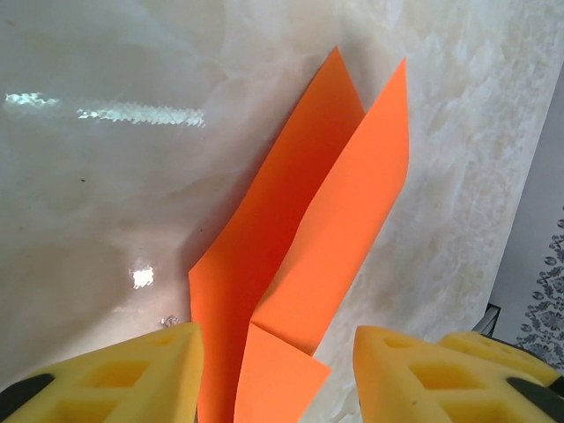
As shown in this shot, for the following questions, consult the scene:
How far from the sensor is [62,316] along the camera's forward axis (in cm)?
8.9

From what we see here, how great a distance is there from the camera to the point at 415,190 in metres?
0.215

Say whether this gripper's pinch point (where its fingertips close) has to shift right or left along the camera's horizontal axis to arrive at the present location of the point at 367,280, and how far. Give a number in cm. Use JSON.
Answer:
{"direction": "right", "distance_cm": 5.3}

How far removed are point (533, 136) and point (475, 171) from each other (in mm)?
180

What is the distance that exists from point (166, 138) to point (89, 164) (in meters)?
0.021

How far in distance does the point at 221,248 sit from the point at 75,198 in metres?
0.048

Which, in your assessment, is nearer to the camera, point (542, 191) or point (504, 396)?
point (504, 396)

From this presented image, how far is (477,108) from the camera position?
24.9 cm

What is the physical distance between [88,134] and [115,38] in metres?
0.023

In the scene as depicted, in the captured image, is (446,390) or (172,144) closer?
(446,390)

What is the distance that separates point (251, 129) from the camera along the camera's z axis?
11.4cm

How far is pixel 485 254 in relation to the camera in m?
0.392

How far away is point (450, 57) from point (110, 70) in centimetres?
19.0

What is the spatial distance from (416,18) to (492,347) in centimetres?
16.3

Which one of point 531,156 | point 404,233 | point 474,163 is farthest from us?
point 531,156

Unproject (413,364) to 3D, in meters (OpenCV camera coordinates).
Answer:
(0.028, 0.030, 0.070)

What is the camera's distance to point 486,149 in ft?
0.953

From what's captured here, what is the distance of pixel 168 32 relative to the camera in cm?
8.7

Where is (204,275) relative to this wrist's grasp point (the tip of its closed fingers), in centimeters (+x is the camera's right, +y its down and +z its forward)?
(-2.5, -1.4, 2.0)

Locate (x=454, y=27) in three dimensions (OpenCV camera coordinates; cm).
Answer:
(9.9, -10.4, 19.1)

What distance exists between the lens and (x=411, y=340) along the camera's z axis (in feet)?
0.262

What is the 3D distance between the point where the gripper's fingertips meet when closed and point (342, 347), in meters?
0.127

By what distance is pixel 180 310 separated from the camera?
115mm

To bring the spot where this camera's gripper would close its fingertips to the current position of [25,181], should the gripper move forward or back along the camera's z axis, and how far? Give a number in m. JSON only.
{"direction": "back", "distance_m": 0.019}

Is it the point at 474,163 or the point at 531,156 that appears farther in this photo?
the point at 531,156

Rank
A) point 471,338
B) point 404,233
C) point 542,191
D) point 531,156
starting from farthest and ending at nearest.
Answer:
point 542,191, point 531,156, point 404,233, point 471,338

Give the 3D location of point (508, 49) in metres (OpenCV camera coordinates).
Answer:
(0.177, -0.125, 0.260)
